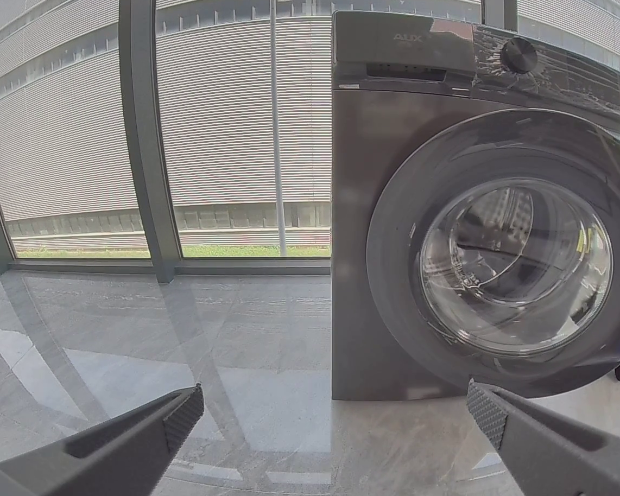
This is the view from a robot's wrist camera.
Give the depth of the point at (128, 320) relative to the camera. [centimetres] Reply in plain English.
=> Along the camera's viewing axis, the point at (128, 320) is 102.0 cm out.
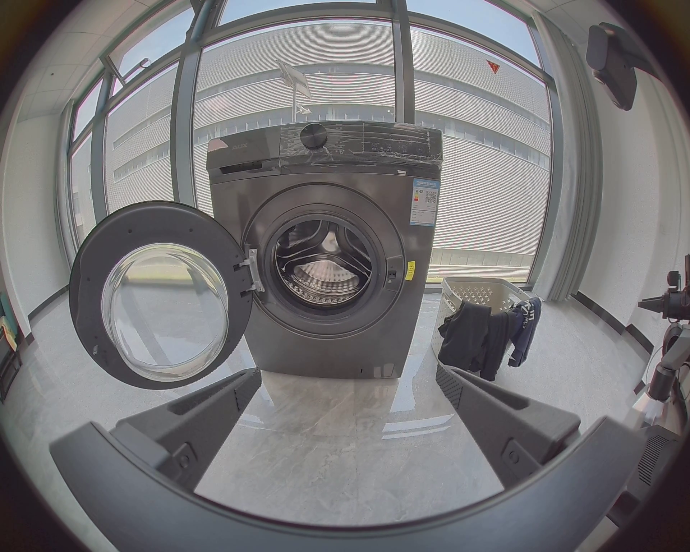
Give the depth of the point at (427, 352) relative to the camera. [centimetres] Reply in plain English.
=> Along the camera's viewing axis, the point at (427, 352) is 81.3 cm out.
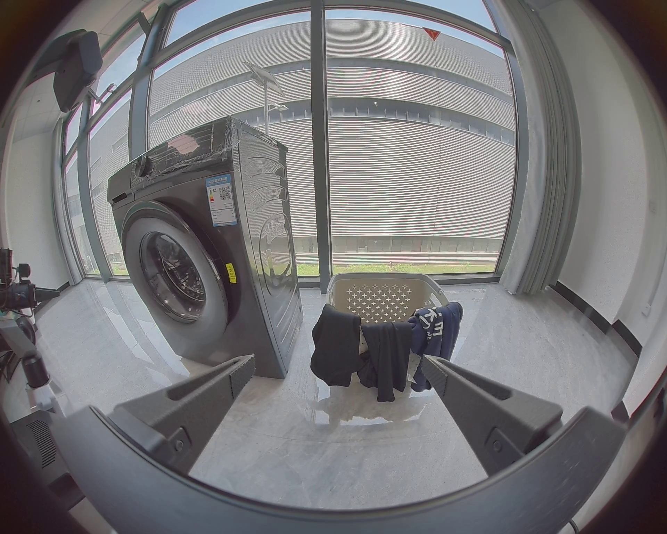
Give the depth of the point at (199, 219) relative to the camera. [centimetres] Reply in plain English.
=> Along the camera's viewing axis, the point at (199, 219) is 36.1 cm out.
